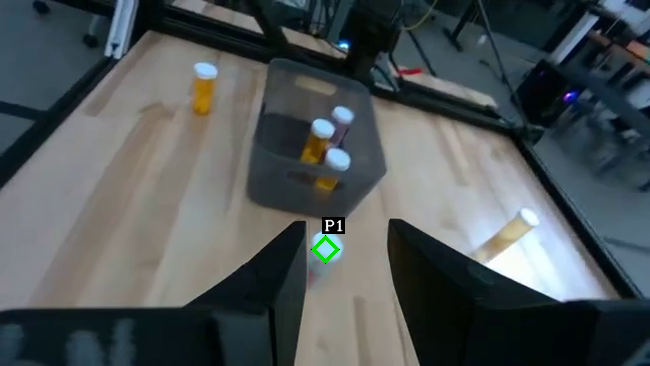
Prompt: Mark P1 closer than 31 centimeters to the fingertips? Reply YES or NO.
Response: YES

